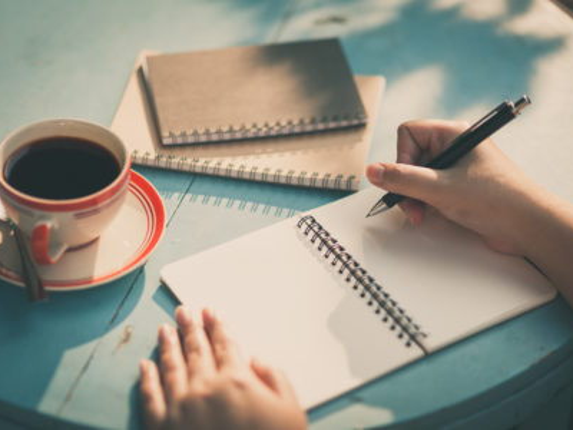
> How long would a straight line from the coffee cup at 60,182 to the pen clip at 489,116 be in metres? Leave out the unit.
0.298
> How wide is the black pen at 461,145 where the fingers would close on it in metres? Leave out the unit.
0.013
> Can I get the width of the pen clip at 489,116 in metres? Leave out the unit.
0.003
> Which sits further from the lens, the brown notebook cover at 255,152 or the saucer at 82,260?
brown notebook cover
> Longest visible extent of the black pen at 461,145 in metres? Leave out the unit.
0.138
